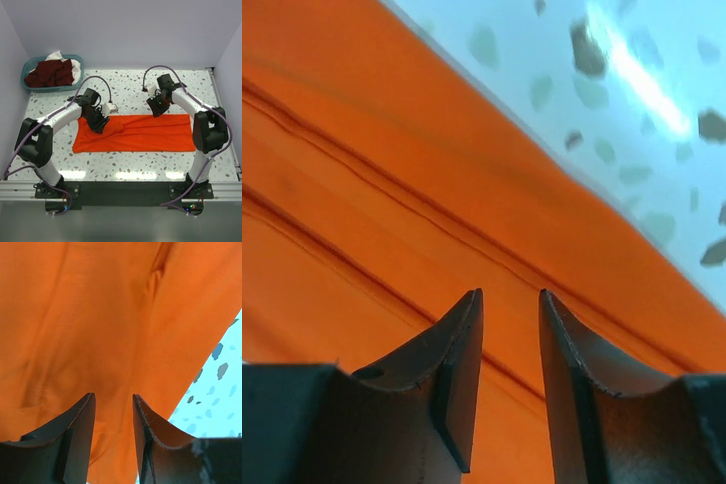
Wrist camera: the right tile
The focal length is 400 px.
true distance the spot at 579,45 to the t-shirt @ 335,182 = 12.8 cm
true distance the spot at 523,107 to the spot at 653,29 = 5.7 cm
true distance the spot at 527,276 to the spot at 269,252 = 14.2 cm
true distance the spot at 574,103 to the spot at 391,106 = 7.8 cm
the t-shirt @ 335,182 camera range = 19.9 cm
